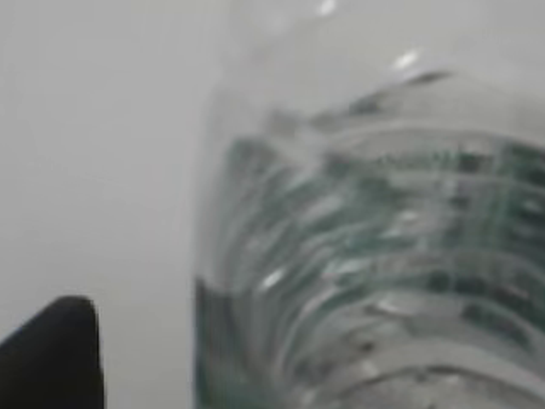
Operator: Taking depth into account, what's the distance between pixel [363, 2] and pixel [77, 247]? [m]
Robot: ~0.169 m.
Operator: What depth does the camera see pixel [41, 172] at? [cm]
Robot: ~22.5 cm.
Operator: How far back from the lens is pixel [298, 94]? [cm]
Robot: ~26.6 cm.
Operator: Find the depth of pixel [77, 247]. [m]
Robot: ~0.205 m.
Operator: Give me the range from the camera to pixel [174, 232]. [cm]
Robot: ~21.1 cm.
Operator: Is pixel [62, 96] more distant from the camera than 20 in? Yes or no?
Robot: No.
